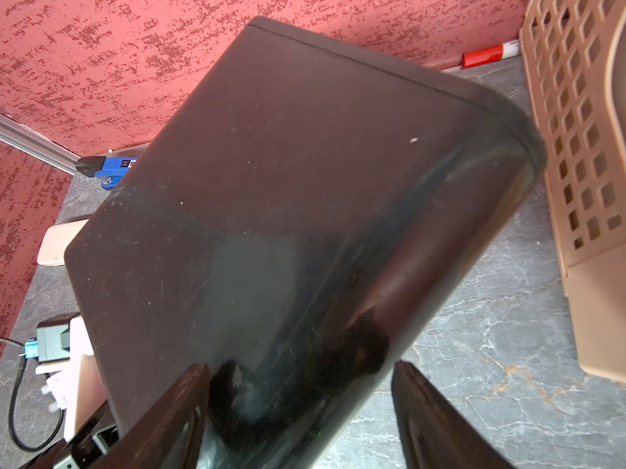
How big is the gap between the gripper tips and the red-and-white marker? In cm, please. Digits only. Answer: 38.5
